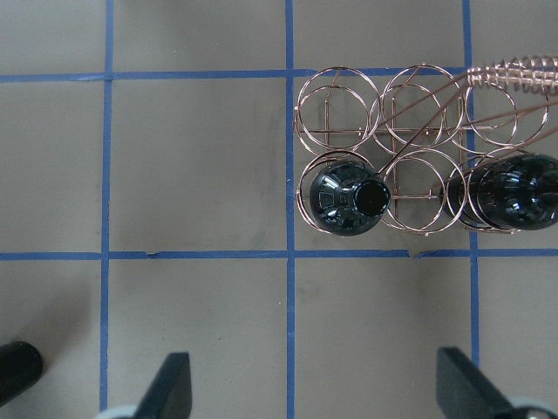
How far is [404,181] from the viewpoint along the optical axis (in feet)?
1.730

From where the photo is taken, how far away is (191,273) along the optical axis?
1.738ft

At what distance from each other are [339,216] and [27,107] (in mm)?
459

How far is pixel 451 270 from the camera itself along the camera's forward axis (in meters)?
0.523

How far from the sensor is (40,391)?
0.530 metres

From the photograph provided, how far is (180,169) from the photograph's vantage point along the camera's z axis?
0.534 m

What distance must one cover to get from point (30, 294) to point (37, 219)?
0.328ft

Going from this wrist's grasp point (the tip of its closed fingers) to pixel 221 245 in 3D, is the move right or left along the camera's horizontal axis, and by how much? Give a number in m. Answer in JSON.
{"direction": "left", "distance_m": 0.093}

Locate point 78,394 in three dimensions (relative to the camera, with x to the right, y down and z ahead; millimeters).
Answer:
(-271, 248, 528)

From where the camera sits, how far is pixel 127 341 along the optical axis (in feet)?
1.735

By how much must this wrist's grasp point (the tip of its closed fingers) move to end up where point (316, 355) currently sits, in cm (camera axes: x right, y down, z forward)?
(3.0, 13.3, 36.4)

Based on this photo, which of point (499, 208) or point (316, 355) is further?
point (316, 355)

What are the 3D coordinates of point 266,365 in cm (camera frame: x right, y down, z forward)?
(-2.3, 20.6, 52.4)

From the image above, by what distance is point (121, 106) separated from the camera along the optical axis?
538mm

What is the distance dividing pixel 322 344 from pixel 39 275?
1.261 ft

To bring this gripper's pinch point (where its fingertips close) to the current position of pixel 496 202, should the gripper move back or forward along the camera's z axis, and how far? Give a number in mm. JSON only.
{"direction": "forward", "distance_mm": 218}

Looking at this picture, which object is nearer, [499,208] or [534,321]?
[499,208]

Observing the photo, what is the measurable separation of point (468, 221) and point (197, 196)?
339mm

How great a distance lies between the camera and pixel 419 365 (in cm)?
52.0

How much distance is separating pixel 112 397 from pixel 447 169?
530 millimetres

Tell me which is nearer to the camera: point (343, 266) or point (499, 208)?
point (499, 208)

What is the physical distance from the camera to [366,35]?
21.08 inches

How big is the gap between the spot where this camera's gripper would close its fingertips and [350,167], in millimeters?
232

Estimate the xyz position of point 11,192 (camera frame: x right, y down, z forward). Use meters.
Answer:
(-0.365, -0.019, 0.537)

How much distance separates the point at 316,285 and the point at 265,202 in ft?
0.418
